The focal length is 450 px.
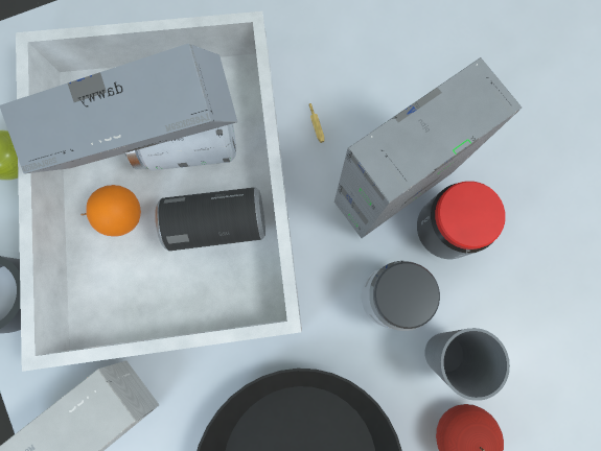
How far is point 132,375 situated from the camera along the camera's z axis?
0.561m

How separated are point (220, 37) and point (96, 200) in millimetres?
260

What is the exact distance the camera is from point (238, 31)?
0.593 meters

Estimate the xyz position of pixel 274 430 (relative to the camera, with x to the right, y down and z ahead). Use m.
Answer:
(-0.031, 0.251, 0.556)

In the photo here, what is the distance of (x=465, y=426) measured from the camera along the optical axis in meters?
0.496

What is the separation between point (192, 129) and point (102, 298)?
25.9cm

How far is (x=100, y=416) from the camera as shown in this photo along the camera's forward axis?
19.36 inches

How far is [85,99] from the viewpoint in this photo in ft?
1.551

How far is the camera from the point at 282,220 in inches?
20.87

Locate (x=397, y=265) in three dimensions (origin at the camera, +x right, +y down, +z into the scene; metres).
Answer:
(0.107, 0.044, 0.490)

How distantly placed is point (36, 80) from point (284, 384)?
0.482 m

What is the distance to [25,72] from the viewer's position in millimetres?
568

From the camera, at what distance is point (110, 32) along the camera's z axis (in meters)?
0.576

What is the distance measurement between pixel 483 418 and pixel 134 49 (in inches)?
24.70

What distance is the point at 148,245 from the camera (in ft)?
1.970

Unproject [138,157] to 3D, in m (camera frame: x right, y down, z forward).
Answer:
(-0.194, -0.082, 0.561)
